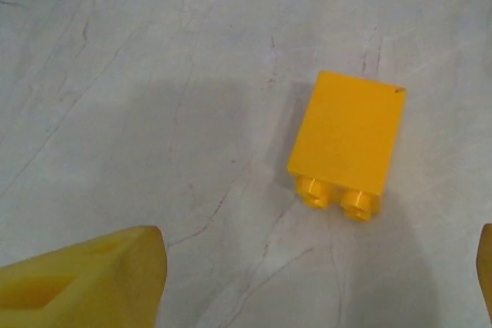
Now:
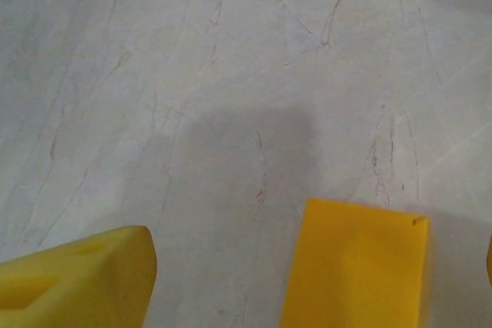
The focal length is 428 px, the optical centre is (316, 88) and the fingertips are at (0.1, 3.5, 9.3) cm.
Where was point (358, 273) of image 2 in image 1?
[353, 120]
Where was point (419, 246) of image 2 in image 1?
[398, 105]
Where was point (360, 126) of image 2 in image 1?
[355, 40]
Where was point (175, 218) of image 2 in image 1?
[196, 93]
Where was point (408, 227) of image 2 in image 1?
[392, 94]
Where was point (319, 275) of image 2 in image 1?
[324, 121]
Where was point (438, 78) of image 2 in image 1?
[420, 13]
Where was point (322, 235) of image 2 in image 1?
[328, 95]
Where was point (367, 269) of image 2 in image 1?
[359, 119]
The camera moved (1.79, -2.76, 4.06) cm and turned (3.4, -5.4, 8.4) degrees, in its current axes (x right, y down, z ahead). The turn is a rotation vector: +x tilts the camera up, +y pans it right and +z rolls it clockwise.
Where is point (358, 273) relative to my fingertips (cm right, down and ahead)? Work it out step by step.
In image 1: (353, 120)
Lens distortion: small
Without the rotation = (353, 120) rotated by (-3.4, 5.4, -8.4) degrees = (401, 137)
Parallax in y = 137 - 273 = -136 px
Pixels from centre = 137 - 88 = 49 px
Depth = (focal length * move down - pixels from centre * move ahead) / parallax = (428 * (-2.76) - 49 * 4.06) / (-136) = (-1181.28 - 198.94) / (-136) = -1380.22 / (-136) = 10.1 cm
Right of the camera = (x - centre x) * depth / focal length = (358 - 316) * 10.1 / 428 = 1.0 cm
Down from the camera = (y - centre y) * depth / focal length = (273 - 88) * 10.1 / 428 = 4.4 cm
Offset = (right, down, depth) - fingertips = (1.0, 4.4, 10.1) - (0.1, 3.5, 9.3) = (0.9, 0.9, 0.8) cm
Between the fingers? maybe
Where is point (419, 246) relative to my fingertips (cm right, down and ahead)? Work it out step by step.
In image 1: (398, 105)
Lens distortion: small
Without the rotation = (398, 105) rotated by (-3.4, 5.4, -8.4) degrees = (444, 116)
Parallax in y = 116 - 246 = -130 px
Pixels from centre = 116 - 88 = 28 px
Depth = (focal length * move down - pixels from centre * move ahead) / parallax = (428 * (-2.76) - 28 * 4.06) / (-130) = (-1181.28 - 113.68) / (-130) = -1294.96 / (-130) = 10.0 cm
Right of the camera = (x - centre x) * depth / focal length = (419 - 316) * 10.0 / 428 = 2.4 cm
Down from the camera = (y - centre y) * depth / focal length = (246 - 88) * 10.0 / 428 = 3.7 cm
Offset = (right, down, depth) - fingertips = (2.4, 3.7, 10.0) - (0.1, 3.5, 9.3) = (2.3, 0.2, 0.7) cm
Between the fingers? maybe
